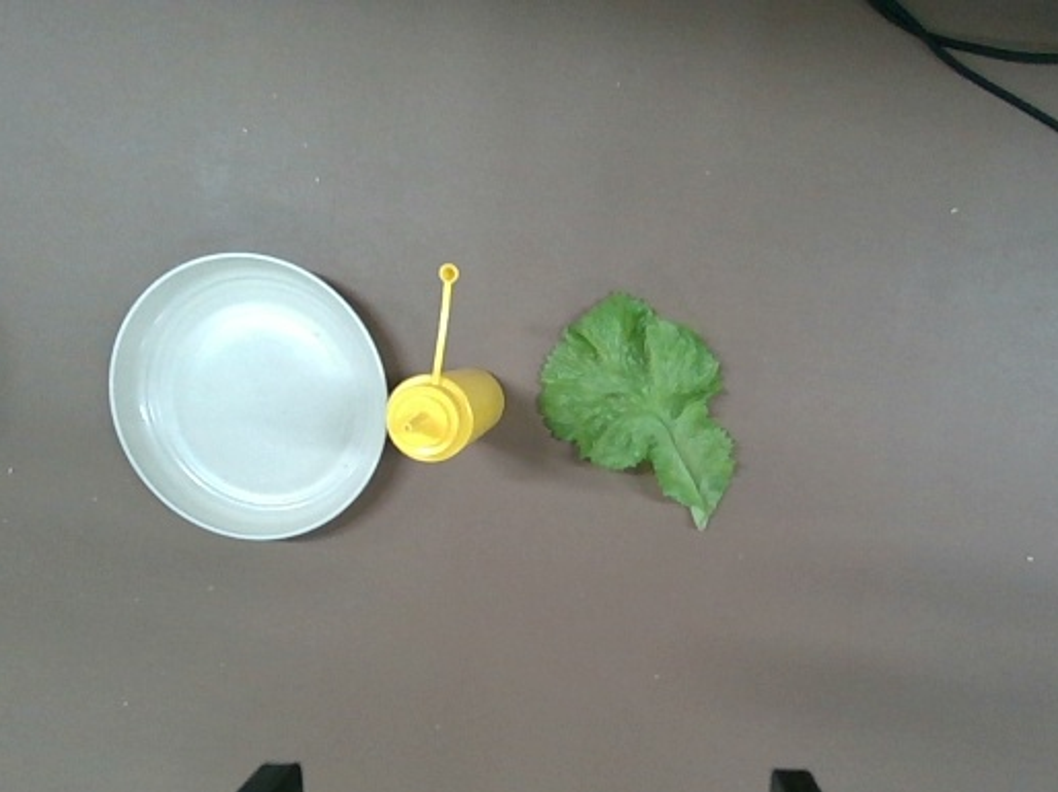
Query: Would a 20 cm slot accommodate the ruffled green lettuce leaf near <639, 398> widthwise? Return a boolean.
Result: True
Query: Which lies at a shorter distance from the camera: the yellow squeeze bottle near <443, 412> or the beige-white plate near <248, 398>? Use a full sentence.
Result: Checking the yellow squeeze bottle near <443, 412> against the beige-white plate near <248, 398>, the one with less depth is the yellow squeeze bottle.
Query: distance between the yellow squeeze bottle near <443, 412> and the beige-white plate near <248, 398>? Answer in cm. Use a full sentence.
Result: The actual distance between the yellow squeeze bottle near <443, 412> and the beige-white plate near <248, 398> is close to 22.9 cm.
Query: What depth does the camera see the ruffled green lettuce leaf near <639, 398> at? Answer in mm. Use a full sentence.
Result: From the viewpoint of this photo, the ruffled green lettuce leaf near <639, 398> is 550 mm away.
